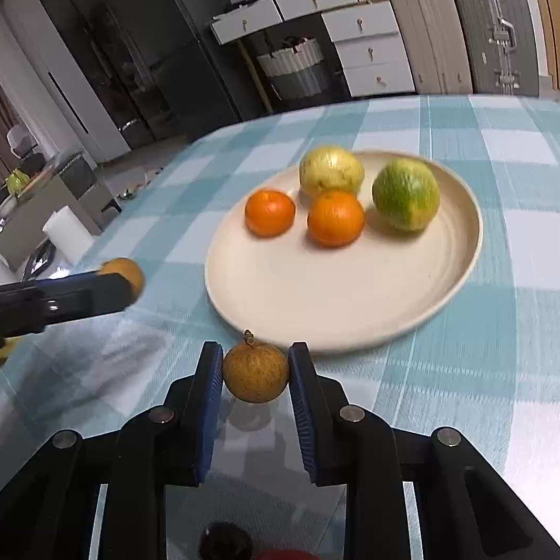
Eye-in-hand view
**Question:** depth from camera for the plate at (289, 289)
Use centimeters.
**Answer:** 21.9

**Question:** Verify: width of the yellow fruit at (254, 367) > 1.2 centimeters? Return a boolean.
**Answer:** true

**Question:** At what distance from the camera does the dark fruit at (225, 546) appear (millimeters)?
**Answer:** 105

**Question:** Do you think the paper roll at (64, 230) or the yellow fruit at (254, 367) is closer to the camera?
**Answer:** yellow fruit

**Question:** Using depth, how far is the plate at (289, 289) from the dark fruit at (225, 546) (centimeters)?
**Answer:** 16.3

